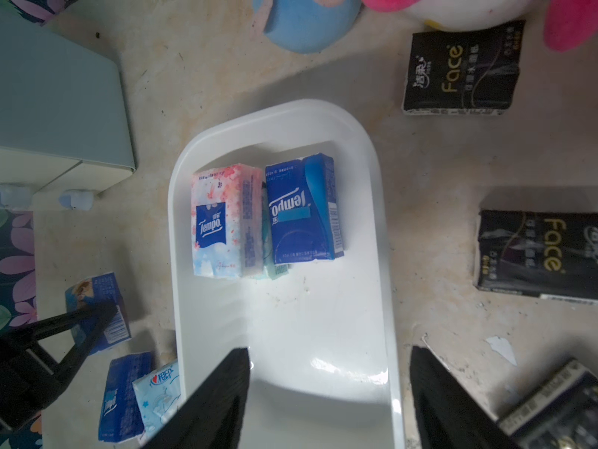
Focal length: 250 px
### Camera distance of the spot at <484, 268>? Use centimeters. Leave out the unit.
13.9

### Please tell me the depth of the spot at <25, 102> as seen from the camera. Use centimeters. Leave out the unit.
24.2

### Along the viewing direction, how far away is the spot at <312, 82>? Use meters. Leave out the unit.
0.212

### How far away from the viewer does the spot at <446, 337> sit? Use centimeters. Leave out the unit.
17.0

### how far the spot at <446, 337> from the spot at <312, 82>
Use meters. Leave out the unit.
0.212

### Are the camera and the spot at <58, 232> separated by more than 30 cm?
Yes.

